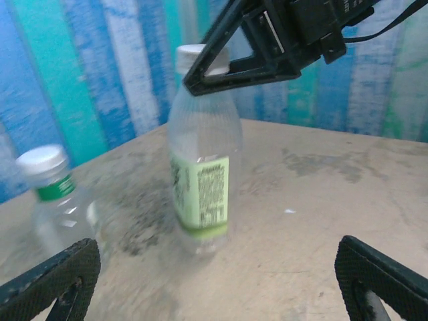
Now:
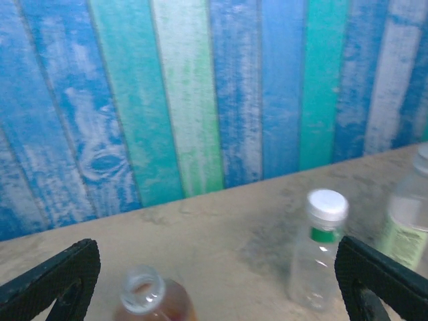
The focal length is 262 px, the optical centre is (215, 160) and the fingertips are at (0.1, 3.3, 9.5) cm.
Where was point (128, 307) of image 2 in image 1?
out of view
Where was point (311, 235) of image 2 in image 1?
[41, 197]
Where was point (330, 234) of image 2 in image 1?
[55, 187]
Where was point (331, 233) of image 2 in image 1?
[55, 186]
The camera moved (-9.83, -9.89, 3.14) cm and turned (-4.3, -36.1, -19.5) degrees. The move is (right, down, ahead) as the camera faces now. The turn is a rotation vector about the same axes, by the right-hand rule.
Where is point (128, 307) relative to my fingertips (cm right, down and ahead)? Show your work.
Match in image 1: out of view, so can't triangulate
Depth: about 18.4 cm
Right of the camera = (x - centre x) * depth / focal length = (128 - 215) * 18.4 / 262 = -6.1 cm
Down from the camera = (y - centre y) * depth / focal length = (307 - 160) * 18.4 / 262 = 10.3 cm
From the fingertips = (right, down, depth) - fingertips = (-6.1, 10.3, 18.4) - (0.1, 3.3, 9.5) = (-6.2, 7.0, 8.9) cm
If I closed now, would that point be between the fingertips? no
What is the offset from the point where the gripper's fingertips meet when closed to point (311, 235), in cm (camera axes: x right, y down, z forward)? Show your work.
Match in image 1: (41, 197)
Lens distortion: small
Without the rotation = (41, 197) rotated by (4.3, 36.1, 19.5) degrees = (225, 148)
Shift in y = 148 - 235 = -87 px
Pixels from centre = 148 - 160 = -12 px
Depth = (focal length * move down - pixels from centre * move ahead) / shift = (262 * (-9.89) - (-12) * 3.14) / (-87) = (-2591.18 - (-37.68)) / (-87) = -2553.5 / (-87) = 29.4 cm
Right of the camera: about 10.9 cm
Down from the camera: about 8.4 cm
From the fingertips = (right, down, depth) - fingertips = (10.9, 8.4, 29.4) - (0.1, 3.3, 9.5) = (10.8, 5.1, 19.9) cm
If I closed now, would that point be between the fingertips? no
